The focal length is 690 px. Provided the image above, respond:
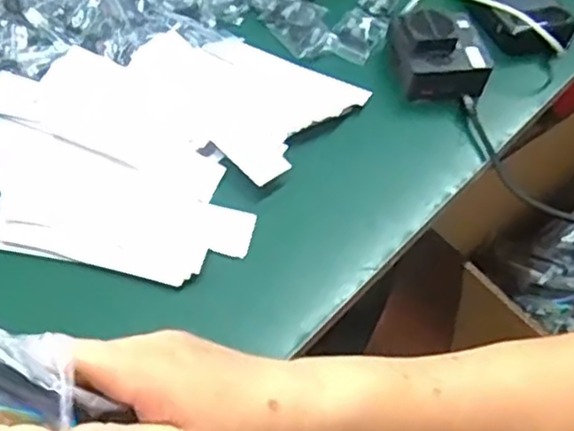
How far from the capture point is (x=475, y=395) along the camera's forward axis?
35.9 cm

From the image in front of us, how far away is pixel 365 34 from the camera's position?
0.647m

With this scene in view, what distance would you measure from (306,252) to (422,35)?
22.9 centimetres

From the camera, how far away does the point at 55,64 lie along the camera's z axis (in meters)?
0.577

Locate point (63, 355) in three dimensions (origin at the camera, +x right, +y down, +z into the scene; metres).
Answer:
(-0.100, 0.062, 0.302)

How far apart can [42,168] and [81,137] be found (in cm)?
3.9

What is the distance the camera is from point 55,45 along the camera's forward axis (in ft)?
1.939

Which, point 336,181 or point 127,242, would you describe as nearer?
point 127,242

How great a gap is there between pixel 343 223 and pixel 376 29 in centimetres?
22.8

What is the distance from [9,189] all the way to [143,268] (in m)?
0.122

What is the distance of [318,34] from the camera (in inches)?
25.49

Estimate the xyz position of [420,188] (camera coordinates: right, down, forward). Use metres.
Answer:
(0.105, -0.021, 0.555)

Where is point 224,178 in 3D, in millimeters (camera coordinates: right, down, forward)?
(-48, -28, 523)

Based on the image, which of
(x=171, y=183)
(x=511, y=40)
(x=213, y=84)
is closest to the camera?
(x=171, y=183)

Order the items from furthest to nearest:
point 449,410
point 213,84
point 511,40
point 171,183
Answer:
point 511,40
point 213,84
point 171,183
point 449,410

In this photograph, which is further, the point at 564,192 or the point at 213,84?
the point at 564,192

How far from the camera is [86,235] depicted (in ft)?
1.571

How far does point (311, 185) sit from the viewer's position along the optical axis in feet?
1.745

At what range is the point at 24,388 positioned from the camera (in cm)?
27.0

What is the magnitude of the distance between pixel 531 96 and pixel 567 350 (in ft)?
0.992

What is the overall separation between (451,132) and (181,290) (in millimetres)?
274

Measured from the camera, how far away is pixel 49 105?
0.549 m

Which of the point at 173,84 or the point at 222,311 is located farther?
the point at 173,84
